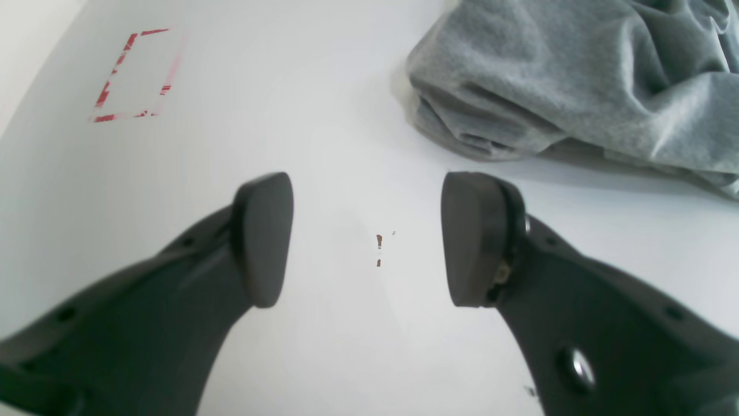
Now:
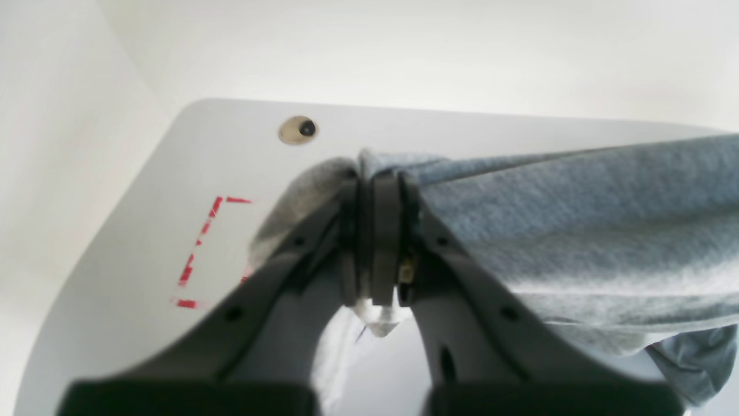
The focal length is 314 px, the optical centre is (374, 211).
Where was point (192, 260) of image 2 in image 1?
[108, 86]
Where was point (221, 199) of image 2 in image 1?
[136, 34]
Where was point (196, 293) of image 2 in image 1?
[112, 110]
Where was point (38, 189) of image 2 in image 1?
out of view
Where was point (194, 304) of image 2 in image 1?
[112, 117]
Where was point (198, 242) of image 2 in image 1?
[114, 71]
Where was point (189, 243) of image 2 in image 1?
[105, 73]
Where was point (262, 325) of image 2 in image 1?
on the gripper
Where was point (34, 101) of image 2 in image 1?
out of view
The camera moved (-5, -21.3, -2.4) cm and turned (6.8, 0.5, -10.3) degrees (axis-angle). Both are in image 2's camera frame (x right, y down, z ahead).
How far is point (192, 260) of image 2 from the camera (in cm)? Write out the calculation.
Match in image 1: (108, 86)
Lens distortion: small
Corrected for the turn = (108, 86) rotated by (-6.8, -0.5, 10.3) degrees = (138, 83)
Shift in y = 83 - 260 = -177 px
Pixels from centre = 83 - 211 = -128 px
Depth = (focal length × move down - pixels from centre × move ahead) / shift = (314 × (-21.3) - (-128) × (-2.4)) / (-177) = (-6688.2 - 307.2) / (-177) = -6995.4 / (-177) = 39.5 cm
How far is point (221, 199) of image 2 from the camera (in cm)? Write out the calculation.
Match in image 1: (136, 34)
Lens distortion: small
Corrected for the turn = (136, 34) rotated by (-6.8, -0.5, 10.3) degrees = (177, 43)
Shift in y = 43 - 199 = -156 px
Pixels from centre = 43 - 211 = -168 px
Depth = (focal length × move down - pixels from centre × move ahead) / shift = (314 × (-21.3) - (-168) × (-2.4)) / (-156) = (-6688.2 - 403.2) / (-156) = -7091.4 / (-156) = 45.5 cm
